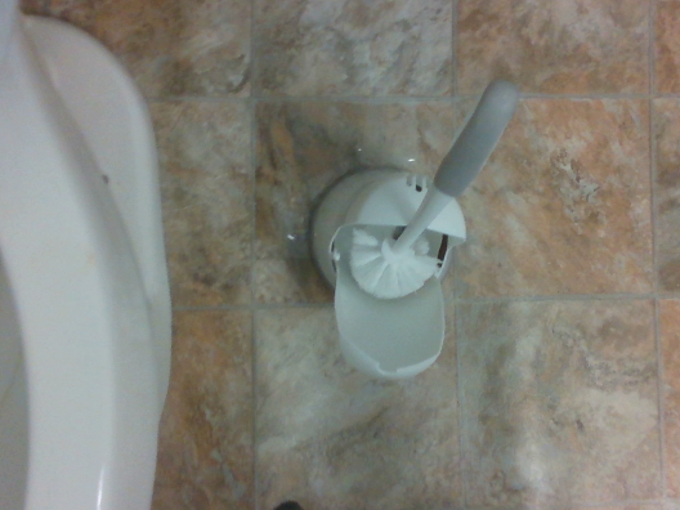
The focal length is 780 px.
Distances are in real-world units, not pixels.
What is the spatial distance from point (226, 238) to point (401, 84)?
0.754ft

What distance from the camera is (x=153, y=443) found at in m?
0.418

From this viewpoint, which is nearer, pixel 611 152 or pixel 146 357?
pixel 146 357

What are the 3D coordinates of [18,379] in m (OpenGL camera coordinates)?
(-0.157, -0.061, -0.387)

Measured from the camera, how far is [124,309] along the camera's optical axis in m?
0.391

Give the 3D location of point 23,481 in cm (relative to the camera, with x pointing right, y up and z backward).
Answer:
(-15.8, -11.3, -39.6)

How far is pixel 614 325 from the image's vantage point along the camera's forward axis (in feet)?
2.543

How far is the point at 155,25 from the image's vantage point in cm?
75.3

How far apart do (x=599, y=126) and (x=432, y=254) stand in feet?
0.806

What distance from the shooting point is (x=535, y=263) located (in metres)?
0.771

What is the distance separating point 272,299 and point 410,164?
189mm

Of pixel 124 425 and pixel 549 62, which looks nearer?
pixel 124 425

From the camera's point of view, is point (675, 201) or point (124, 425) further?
point (675, 201)

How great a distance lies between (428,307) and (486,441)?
17.8 cm

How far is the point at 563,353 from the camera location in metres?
0.770

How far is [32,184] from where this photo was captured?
379 mm

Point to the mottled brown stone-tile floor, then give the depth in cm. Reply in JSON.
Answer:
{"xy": [568, 90], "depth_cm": 77.9}

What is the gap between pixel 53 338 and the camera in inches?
14.76
